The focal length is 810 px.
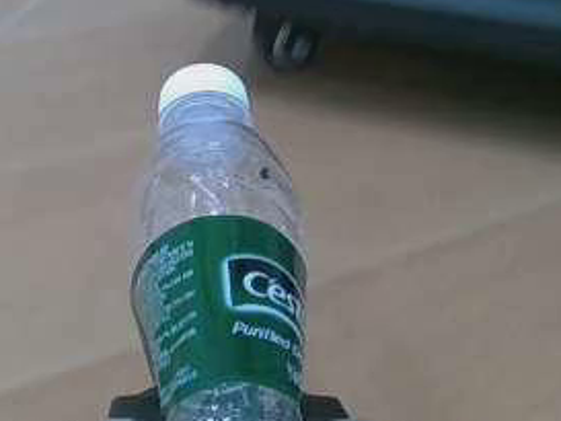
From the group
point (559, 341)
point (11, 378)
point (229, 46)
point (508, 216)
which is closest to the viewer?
point (11, 378)

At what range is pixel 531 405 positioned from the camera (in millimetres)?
301

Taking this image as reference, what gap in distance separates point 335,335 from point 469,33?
0.165 meters

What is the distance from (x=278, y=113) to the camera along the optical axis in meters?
0.456

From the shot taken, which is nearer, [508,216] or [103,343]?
[103,343]

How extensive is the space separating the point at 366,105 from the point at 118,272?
0.193 meters

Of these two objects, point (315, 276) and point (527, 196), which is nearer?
point (315, 276)

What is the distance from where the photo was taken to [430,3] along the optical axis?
389 mm

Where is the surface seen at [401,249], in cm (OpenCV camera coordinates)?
(5.3, 1.8, 36.7)

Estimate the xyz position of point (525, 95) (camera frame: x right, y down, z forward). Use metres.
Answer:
(0.140, -0.066, 0.488)

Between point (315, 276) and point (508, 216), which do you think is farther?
point (508, 216)

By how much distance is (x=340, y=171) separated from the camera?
414mm

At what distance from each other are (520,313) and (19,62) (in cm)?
32.4

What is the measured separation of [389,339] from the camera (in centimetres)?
32.3

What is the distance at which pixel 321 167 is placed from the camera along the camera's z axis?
41.4 cm

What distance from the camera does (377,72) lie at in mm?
499

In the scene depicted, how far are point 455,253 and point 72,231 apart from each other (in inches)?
6.76

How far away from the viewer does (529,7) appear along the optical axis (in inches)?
15.10

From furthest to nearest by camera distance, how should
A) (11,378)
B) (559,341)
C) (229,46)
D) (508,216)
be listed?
(229,46) → (508,216) → (559,341) → (11,378)

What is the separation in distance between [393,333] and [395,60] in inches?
9.31

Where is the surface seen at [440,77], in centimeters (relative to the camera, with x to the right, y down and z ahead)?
(9.4, -8.0, 49.9)

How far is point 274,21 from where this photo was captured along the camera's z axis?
0.468m

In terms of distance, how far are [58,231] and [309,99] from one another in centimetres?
17.7
